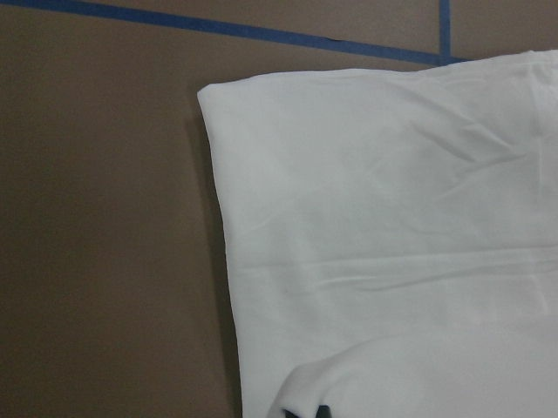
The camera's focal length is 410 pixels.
Query: Given 100mm, is point [58, 382] nearer the camera than that?
Result: no
Query: Please report the distance between the lens and point [98, 364].
Result: Roughly 276mm.
Query: Point [332, 141] is how far from point [443, 324]?
Result: I'd say 165mm.
Query: Give the depth of point [443, 324] relative to the camera.
Result: 313mm.
Query: Is point [332, 141] at less than 150mm from the camera?
Result: no
Query: How far away does point [433, 300] sit from the point where this was shot?
Result: Around 314mm.
Query: Report the depth value at point [480, 184].
Result: About 326mm from the camera.
Query: How far is point [404, 198] from where the picture was taken?
Result: It's about 312mm away.
